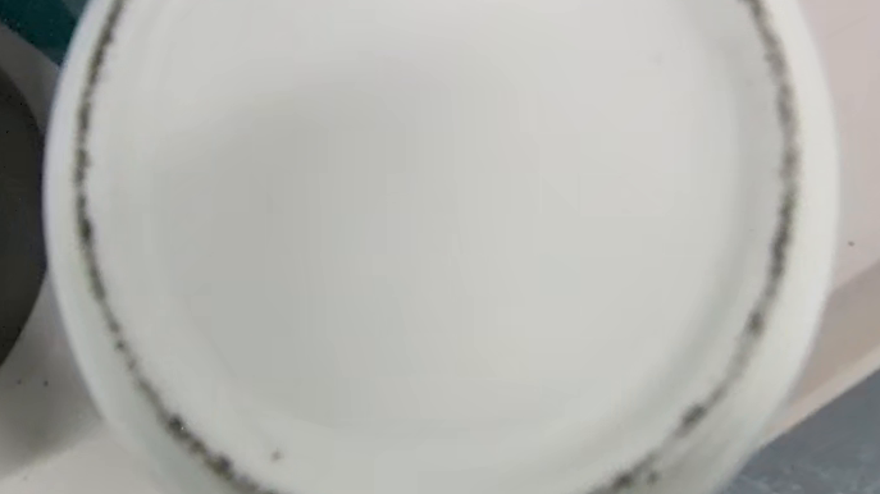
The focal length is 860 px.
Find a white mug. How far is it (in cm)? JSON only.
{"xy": [433, 154], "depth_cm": 8.4}
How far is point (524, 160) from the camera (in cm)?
8.3
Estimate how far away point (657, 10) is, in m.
0.088
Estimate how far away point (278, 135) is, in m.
0.084
